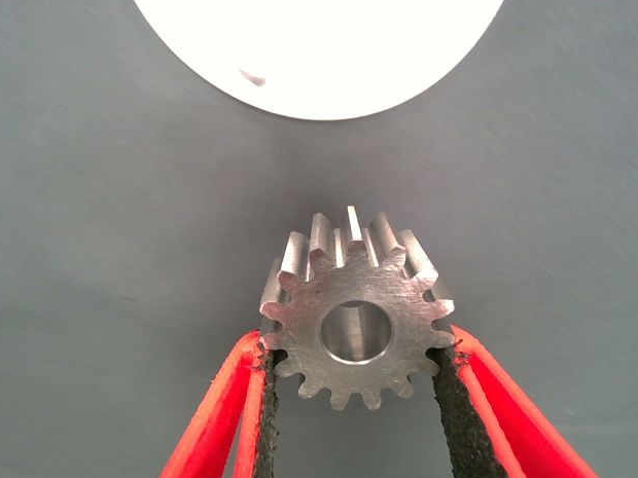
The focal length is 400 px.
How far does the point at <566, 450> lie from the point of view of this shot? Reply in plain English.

The camera is separated from the point at <566, 450> by 6.0 centimetres.

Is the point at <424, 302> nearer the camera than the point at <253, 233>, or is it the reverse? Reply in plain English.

The nearer to the camera, of the point at <424, 302> and the point at <253, 233>, is the point at <424, 302>.

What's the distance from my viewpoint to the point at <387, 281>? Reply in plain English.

Along the camera's viewing axis, the point at <387, 281> is 7.7 centimetres out.

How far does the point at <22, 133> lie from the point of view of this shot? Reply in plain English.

From the viewpoint of this photo, the point at <22, 133> is 15.3 centimetres away.

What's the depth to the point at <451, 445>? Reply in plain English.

The distance from the camera to the point at <451, 445> is 8.0 centimetres.

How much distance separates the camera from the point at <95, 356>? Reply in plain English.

The camera's distance to the point at <95, 356> comes out to 18.3 centimetres.

